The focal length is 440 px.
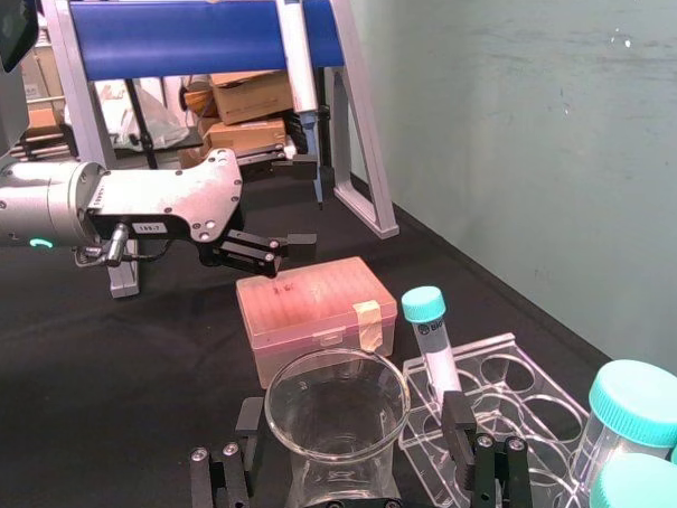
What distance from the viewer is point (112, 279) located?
0.45m

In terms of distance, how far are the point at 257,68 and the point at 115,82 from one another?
34.22 inches

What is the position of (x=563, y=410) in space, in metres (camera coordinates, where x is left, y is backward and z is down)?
(-0.157, -0.305, 0.109)

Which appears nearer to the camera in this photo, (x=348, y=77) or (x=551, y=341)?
(x=551, y=341)

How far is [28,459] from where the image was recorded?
29.4cm

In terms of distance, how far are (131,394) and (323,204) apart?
1.298 ft

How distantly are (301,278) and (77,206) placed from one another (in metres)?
0.18

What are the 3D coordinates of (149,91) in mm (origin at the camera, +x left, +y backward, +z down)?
(1046, -2423, -902)

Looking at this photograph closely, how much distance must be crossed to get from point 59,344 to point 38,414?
0.277ft

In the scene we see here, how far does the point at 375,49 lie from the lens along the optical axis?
1347 millimetres

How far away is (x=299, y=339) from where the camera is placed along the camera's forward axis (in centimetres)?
33.0

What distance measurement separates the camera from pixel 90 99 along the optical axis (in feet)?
1.33

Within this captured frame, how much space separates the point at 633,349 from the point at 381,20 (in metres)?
1.07

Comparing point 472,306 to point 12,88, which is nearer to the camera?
point 12,88

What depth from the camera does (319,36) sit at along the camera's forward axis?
476 millimetres

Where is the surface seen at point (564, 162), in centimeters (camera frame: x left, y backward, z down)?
(-41.1, -79.8, -16.6)

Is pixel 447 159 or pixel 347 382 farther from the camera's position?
pixel 447 159

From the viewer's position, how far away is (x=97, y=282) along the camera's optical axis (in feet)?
1.59

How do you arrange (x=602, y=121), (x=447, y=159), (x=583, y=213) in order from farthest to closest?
1. (x=447, y=159)
2. (x=583, y=213)
3. (x=602, y=121)

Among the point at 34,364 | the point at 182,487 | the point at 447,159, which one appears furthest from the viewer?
the point at 447,159

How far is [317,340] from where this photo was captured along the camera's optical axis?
0.34 m

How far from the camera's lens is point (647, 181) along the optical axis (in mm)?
666

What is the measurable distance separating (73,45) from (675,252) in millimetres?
806
